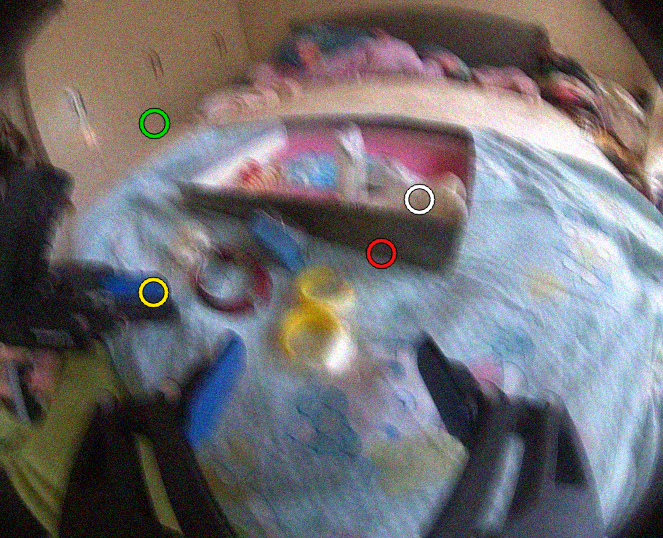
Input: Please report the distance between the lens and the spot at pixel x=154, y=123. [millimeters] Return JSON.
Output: {"answer_mm": 1546}
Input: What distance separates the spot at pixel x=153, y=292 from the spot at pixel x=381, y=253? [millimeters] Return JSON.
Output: {"answer_mm": 191}
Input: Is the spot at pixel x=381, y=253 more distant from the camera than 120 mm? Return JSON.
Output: {"answer": true}
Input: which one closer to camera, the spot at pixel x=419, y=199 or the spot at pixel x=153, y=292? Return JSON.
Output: {"answer": "spot at pixel x=419, y=199"}
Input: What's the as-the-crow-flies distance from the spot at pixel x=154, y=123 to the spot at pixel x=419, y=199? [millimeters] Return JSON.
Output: {"answer_mm": 2460}
